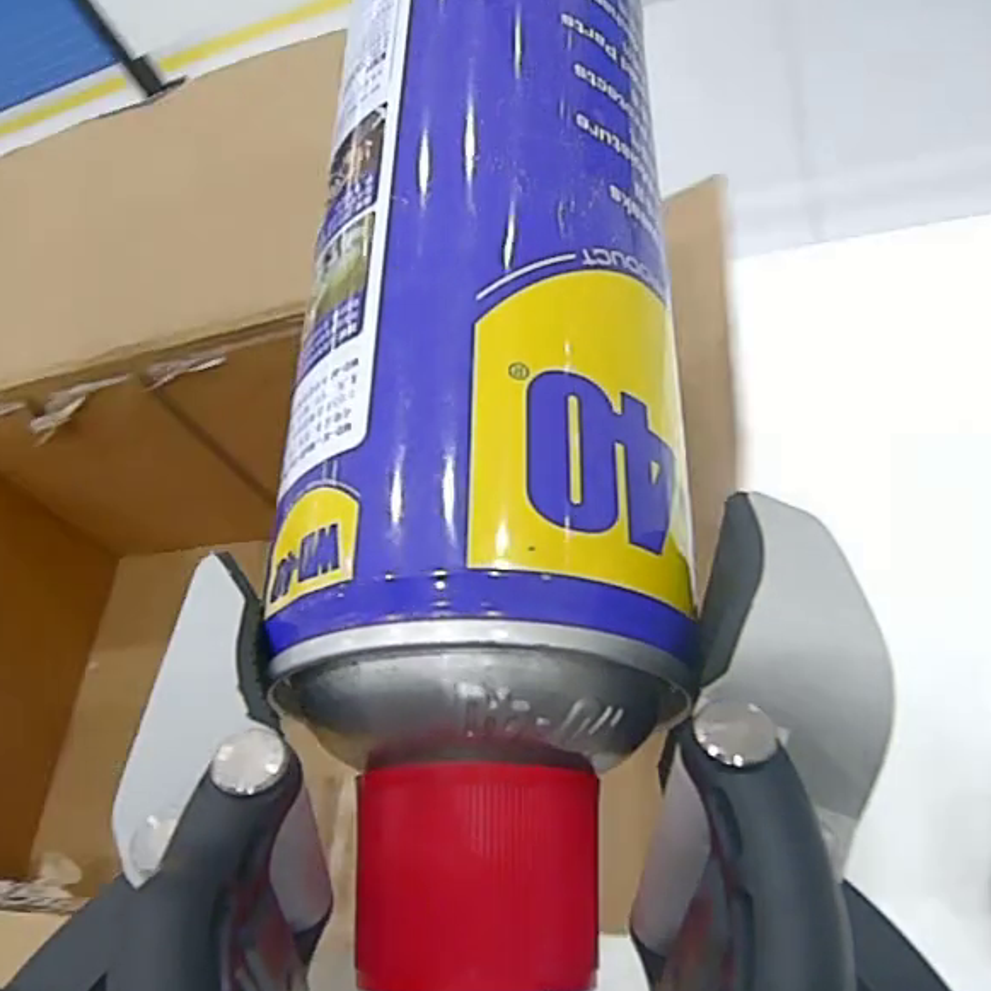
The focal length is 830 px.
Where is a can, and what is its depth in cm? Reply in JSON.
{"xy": [478, 555], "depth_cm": 9.5}
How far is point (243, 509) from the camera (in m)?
0.485
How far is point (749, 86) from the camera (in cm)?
145.5
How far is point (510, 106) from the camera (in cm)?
12.8
